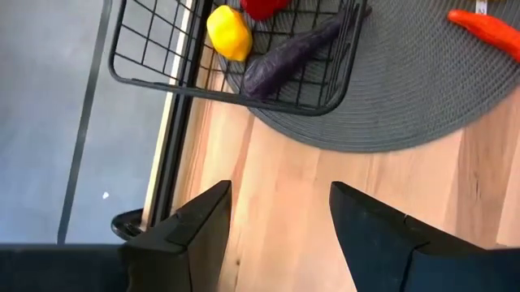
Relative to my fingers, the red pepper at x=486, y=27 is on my right.
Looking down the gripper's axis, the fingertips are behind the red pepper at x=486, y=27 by 178 mm.
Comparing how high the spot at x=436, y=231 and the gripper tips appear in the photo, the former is lower.
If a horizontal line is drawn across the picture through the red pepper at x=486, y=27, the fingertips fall below it.
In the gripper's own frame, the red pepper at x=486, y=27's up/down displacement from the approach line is 79 mm up.
